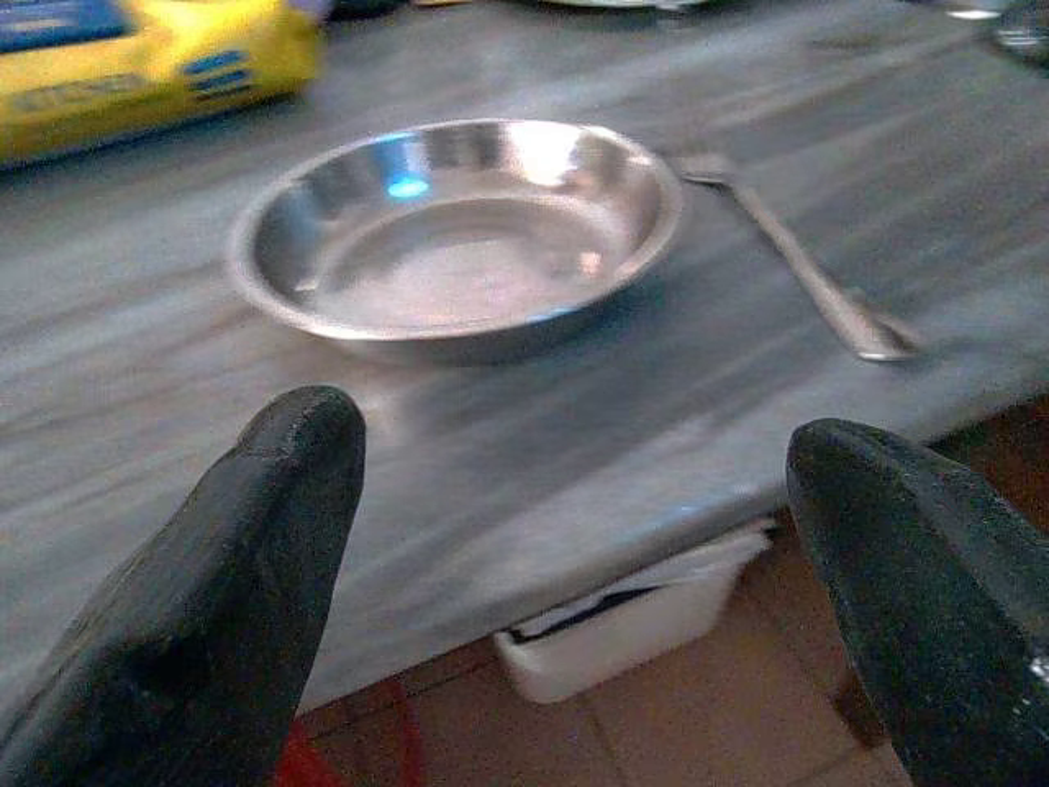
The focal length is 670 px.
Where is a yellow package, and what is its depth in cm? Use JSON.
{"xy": [190, 58], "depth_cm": 36.4}
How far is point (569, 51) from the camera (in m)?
0.45
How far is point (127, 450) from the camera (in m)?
0.21
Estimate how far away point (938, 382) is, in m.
0.20
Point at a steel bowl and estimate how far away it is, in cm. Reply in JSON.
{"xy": [467, 241], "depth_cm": 27.1}
